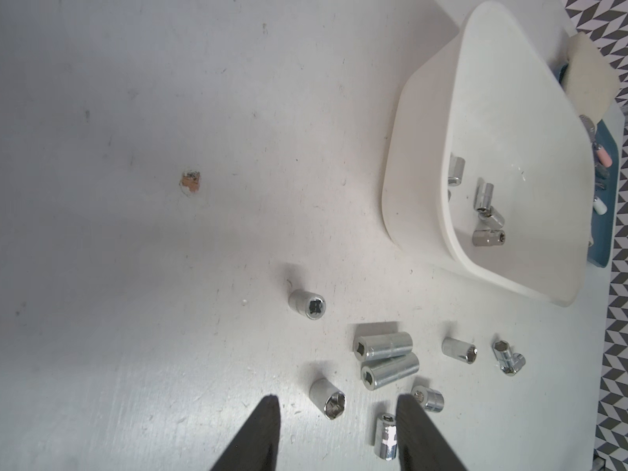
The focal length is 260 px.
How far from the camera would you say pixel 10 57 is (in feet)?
0.37

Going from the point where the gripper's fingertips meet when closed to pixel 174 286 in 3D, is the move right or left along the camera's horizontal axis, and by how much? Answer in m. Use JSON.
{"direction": "left", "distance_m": 0.074}

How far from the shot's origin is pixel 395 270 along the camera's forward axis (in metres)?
0.22

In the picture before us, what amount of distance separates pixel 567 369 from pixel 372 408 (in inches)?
16.56

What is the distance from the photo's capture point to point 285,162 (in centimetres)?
16.9

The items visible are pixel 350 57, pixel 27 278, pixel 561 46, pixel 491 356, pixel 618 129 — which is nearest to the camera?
pixel 27 278

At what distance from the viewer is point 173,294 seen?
13.7cm

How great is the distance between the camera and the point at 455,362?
26.7cm

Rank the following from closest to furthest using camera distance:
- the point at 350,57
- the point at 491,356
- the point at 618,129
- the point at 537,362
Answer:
the point at 350,57 → the point at 491,356 → the point at 537,362 → the point at 618,129

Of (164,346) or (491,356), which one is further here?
(491,356)

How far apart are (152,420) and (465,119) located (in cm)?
33.5

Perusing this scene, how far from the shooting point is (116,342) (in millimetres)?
125

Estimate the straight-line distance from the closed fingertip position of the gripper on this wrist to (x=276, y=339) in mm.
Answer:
77

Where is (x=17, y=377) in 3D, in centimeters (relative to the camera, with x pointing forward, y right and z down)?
(10.9, -12.2, 5.5)

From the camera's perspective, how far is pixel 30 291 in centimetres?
11.2

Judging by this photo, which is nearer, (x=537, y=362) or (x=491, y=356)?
(x=491, y=356)

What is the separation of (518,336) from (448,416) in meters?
0.16

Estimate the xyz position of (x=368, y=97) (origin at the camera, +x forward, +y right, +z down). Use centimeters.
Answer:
(20.4, 4.2, -9.8)

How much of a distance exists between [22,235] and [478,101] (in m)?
0.33

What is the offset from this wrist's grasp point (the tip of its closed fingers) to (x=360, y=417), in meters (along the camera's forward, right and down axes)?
(0.109, 0.035, 0.080)

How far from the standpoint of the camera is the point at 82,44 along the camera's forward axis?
123 mm

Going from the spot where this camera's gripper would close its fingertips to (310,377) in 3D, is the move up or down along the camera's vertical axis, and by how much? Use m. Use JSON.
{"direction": "down", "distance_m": 0.038}

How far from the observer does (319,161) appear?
0.18 m

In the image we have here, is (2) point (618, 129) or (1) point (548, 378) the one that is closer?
(1) point (548, 378)

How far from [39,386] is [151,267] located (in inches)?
2.40

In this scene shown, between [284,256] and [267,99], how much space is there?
91mm

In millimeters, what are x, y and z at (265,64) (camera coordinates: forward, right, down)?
(164, -29, -97)
